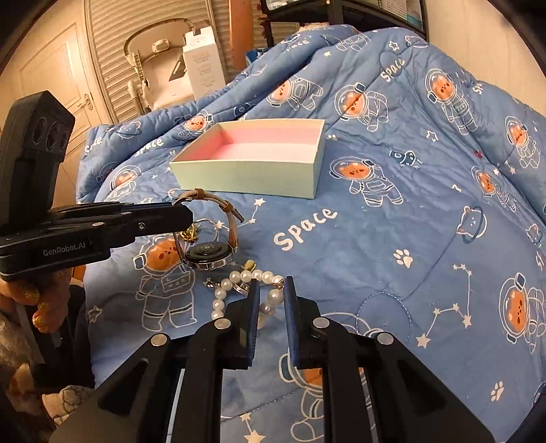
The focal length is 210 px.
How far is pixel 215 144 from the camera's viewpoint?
0.354 meters

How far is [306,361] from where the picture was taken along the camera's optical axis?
6.3 cm

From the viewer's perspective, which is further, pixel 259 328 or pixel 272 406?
pixel 259 328

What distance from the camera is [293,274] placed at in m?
0.175

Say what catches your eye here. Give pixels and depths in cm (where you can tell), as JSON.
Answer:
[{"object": "watch", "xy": [208, 254], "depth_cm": 16.9}, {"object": "pearl bracelet", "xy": [246, 278]}, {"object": "quilt", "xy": [392, 239], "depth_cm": 18.4}]

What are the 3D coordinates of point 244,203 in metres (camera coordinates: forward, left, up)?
(0.248, 0.034, 0.031)

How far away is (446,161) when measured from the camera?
9.91 inches

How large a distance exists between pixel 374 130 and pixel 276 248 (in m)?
0.291

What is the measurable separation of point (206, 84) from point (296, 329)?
2.401 feet

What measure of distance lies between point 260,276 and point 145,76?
4.778ft

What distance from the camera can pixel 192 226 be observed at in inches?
8.95

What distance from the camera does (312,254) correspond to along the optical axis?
0.187 meters

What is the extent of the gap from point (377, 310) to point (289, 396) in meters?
0.094

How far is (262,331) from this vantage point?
5.69 inches

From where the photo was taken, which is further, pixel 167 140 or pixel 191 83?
pixel 191 83

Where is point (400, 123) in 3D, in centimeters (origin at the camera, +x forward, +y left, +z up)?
(29.3, -23.2, 19.3)

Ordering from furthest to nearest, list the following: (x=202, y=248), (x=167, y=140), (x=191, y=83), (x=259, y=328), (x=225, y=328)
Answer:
1. (x=191, y=83)
2. (x=167, y=140)
3. (x=202, y=248)
4. (x=259, y=328)
5. (x=225, y=328)

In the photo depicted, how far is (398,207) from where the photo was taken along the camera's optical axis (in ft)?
0.692
